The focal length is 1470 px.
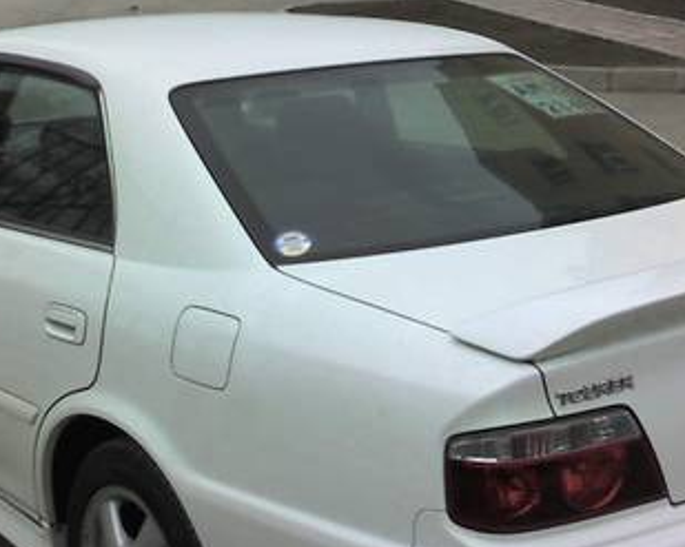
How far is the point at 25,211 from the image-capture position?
3.77 m

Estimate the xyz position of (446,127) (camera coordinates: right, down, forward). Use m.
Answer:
(0.27, -0.37, 3.74)

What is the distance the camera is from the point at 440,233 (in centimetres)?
326

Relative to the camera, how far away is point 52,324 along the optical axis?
11.3ft

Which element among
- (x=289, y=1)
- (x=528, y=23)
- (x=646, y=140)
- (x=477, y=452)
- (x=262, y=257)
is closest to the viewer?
(x=477, y=452)

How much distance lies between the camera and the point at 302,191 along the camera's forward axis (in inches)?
131

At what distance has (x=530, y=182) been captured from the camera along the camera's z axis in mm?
3571

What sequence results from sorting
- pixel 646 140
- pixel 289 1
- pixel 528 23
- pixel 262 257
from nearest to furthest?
pixel 262 257
pixel 646 140
pixel 528 23
pixel 289 1

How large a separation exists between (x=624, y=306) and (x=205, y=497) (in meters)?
0.93

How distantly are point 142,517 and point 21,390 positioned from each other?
492 millimetres

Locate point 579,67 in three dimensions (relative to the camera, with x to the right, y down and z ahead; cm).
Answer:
(220, -191, 1367)

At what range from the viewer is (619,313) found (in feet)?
8.60

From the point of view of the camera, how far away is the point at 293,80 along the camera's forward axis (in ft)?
12.1

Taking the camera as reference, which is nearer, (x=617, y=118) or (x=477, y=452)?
(x=477, y=452)

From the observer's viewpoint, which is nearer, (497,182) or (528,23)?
(497,182)

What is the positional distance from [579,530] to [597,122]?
1.71 meters

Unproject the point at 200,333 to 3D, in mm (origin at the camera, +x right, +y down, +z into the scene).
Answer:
(-292, 123, 3024)

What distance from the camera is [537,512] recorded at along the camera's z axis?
8.44 ft

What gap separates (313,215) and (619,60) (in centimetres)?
1141

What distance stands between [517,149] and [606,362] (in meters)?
1.21

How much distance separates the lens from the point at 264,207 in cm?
325

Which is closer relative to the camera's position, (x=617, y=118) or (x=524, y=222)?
(x=524, y=222)

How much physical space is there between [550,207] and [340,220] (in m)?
0.53
